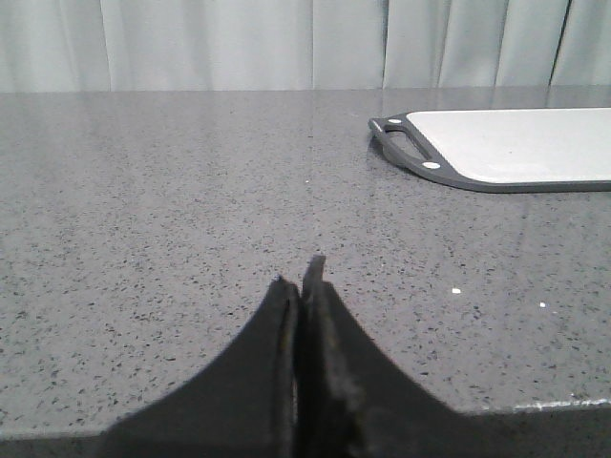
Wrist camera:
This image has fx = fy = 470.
Query: For this image, determine the depth of pixel (169, 315). Roughly is fine.
Result: ~9in.
Query: I want to know how far pixel (414, 151) is from pixel (35, 363). Roughly is fine.
Result: ~15in.
Query: which one is more distant pixel (391, 366) or pixel (35, 363)
Result: Pixel (35, 363).
Query: How far away from the viewer does pixel (306, 252) sit? Roughly is fine.
Result: ~12in.
